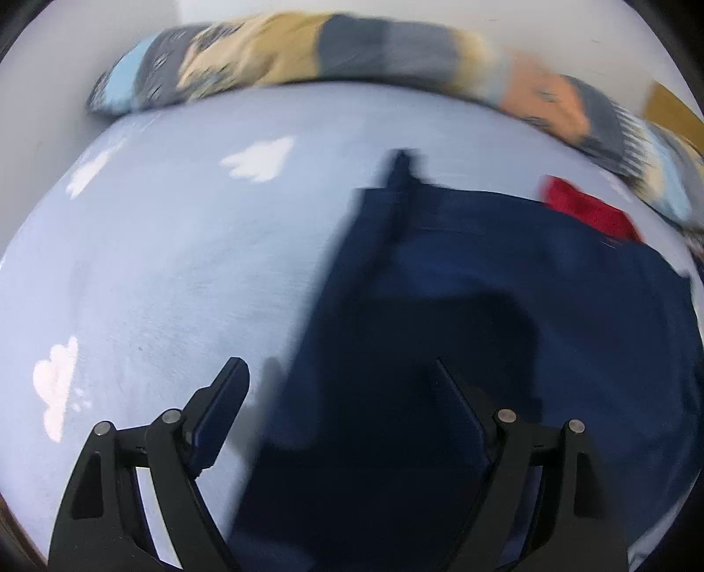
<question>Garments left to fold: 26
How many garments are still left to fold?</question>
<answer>26 garments</answer>
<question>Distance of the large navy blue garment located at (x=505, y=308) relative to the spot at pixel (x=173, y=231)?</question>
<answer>26.0 centimeters.</answer>
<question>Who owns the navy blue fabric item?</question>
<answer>I can't tell from the photo who owns it.</answer>
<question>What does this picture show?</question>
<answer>A two-fingered gripper is over a navy blue cloth item lying on a light blue sheet with white cloud-like shapes, with a bit of red fabric beside it and a multicoloured padded roll along the back.</answer>
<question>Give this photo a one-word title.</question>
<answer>Laundry</answer>
